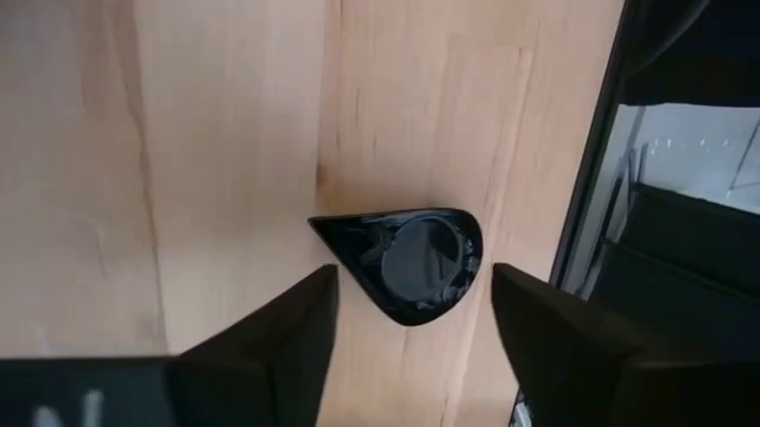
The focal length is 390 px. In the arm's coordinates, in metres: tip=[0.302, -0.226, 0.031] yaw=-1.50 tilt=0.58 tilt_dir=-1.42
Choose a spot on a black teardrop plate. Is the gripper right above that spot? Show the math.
Black teardrop plate: at (407, 263)
Spot straight below the gripper: (379, 259)
Offset right in the image ≈ 0.012 m
Offset up in the image ≈ -0.004 m
Image right, in the arm's axes = (cos(yaw), sin(yaw)) = (cos(-1.50), sin(-1.50)) = (0.071, -0.997)
Image up, in the arm's axes = (-sin(yaw), cos(yaw)) = (0.997, 0.071)
Move = offset right · image right + offset up · image up = 0.012 · (0.071, -0.997) + (-0.004) · (0.997, 0.071) = (-0.003, -0.012) m
New position = tip + move = (0.302, -0.226) + (-0.003, -0.012) = (0.299, -0.238) m
Distance to move = √((-0.003)² + (-0.012)²) = 0.012 m
Lined up (within 0.02 m)? 0.012 < 0.02, so yes
